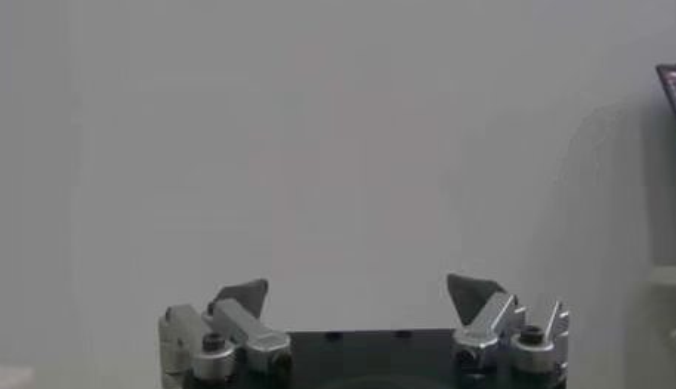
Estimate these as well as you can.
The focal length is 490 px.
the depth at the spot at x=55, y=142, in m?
0.541m

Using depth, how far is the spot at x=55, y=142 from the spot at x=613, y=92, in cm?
69.7cm

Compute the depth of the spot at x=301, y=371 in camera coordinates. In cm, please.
15.5cm

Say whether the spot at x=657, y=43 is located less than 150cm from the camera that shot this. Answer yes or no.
yes

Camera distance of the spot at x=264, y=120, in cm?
57.5cm

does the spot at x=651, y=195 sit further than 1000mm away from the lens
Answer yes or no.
no

